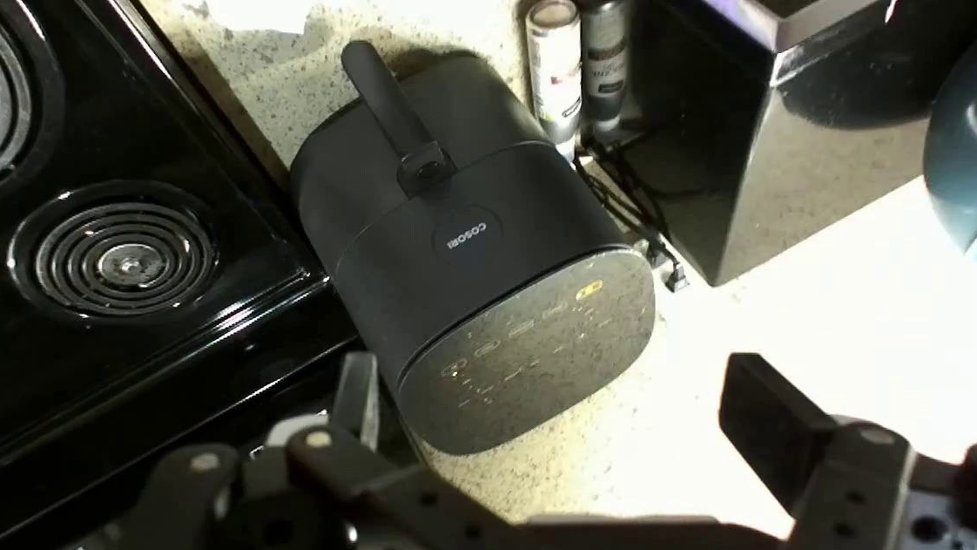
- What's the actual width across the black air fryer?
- Maybe 230mm.
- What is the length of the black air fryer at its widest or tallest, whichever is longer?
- My estimate is 392mm.
